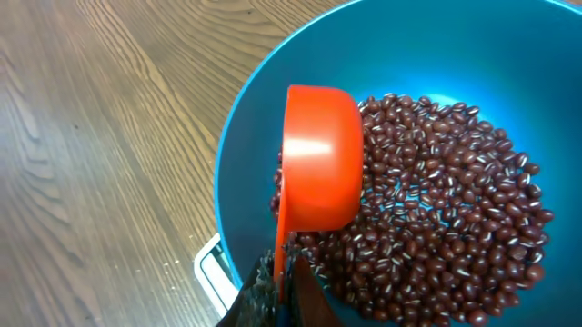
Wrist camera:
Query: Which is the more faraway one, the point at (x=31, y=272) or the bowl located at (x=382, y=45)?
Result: The point at (x=31, y=272), it's more distant.
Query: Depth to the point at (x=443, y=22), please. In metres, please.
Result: It's about 0.143 m away.
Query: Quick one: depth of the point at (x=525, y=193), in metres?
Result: Somewhere near 0.143 m.
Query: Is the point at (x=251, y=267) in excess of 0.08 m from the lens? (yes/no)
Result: yes
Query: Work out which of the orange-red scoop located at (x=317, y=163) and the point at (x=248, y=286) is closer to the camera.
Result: Looks like the point at (x=248, y=286).
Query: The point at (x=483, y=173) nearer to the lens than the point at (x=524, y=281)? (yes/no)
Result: no
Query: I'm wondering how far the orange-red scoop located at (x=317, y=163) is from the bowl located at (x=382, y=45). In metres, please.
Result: About 0.098 m.
